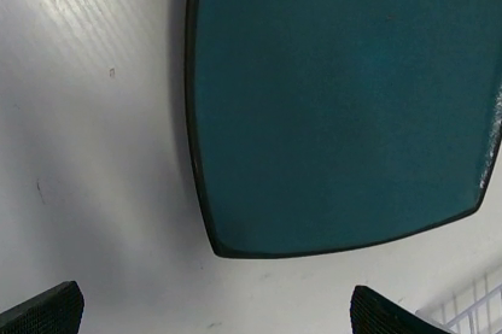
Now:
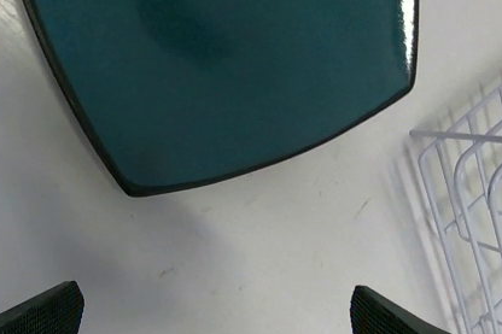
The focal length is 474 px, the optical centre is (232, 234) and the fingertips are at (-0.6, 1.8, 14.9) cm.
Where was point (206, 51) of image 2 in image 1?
[317, 140]
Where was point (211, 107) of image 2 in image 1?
[306, 191]
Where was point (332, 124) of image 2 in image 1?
[402, 227]
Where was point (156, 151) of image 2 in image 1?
[250, 220]
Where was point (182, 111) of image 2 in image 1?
[281, 189]
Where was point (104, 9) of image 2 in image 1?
[245, 85]
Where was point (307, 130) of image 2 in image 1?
[379, 227]
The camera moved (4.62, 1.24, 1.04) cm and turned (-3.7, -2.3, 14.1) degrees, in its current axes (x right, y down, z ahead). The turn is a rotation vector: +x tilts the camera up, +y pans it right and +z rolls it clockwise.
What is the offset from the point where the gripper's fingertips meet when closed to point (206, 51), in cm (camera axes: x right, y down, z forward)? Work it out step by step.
In image 1: (317, 140)
Lens distortion: small
With the camera's turn undone = (317, 140) rotated by (3.7, 2.3, -14.1) degrees = (308, 86)
Disparity in x = 308 - 206 = 102 px
Pixels from centre = 308 - 232 = 76 px
Depth = (focal length * move right - pixels from centre * move ahead) / disparity = (474 * 4.62 - 76 * 1.04) / 102 = (2189.88 - 79.04) / 102 = 2110.84 / 102 = 20.7 cm
Right of the camera = (x - centre x) * depth / focal length = (206 - 232) * 20.7 / 474 = -1.1 cm
Down from the camera = (y - centre y) * depth / focal length = (51 - 234) * 20.7 / 474 = -8.0 cm
From the fingertips = (right, down, depth) - fingertips = (-1.1, -8.0, 20.7) - (-0.6, 1.8, 14.9) = (-0.5, -9.8, 5.8) cm
If I closed now, would that point be between the fingertips? no
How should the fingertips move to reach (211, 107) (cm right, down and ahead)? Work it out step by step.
In image 1: (306, 191)
Lens distortion: small
With the camera's turn undone = (306, 191) rotated by (3.7, 2.3, -14.1) degrees = (309, 140)
Disparity in x = 309 - 211 = 98 px
Pixels from centre = 309 - 232 = 77 px
Depth = (focal length * move right - pixels from centre * move ahead) / disparity = (474 * 4.62 - 77 * 1.04) / 98 = (2189.88 - 80.08) / 98 = 2109.8 / 98 = 21.5 cm
Right of the camera = (x - centre x) * depth / focal length = (211 - 232) * 21.5 / 474 = -1.0 cm
Down from the camera = (y - centre y) * depth / focal length = (107 - 234) * 21.5 / 474 = -5.8 cm
From the fingertips = (right, down, depth) - fingertips = (-1.0, -5.8, 21.5) - (-0.6, 1.8, 14.9) = (-0.4, -7.6, 6.6) cm
If I closed now, would that point be between the fingertips? no
